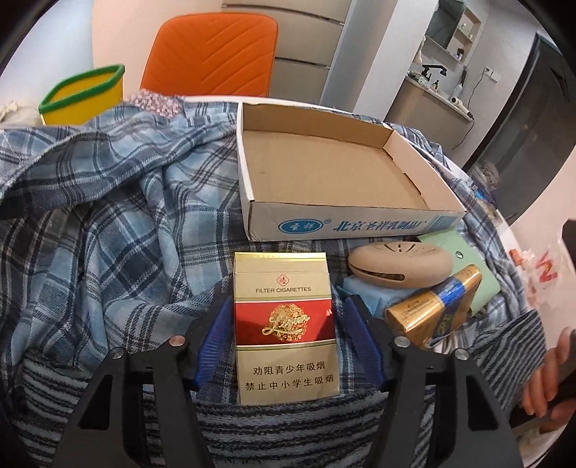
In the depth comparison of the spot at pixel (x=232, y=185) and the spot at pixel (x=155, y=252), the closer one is the spot at pixel (x=155, y=252).
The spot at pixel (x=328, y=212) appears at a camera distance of 14.4 centimetres.
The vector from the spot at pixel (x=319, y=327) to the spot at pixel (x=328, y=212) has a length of 7.3 centimetres.
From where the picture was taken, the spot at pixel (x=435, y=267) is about 11.4 centimetres away.
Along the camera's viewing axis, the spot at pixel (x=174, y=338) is 7.2 centimetres out.
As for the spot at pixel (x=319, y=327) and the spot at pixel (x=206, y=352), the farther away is the spot at pixel (x=319, y=327).
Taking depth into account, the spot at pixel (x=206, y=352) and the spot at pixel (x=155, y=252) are 10.5 centimetres apart.
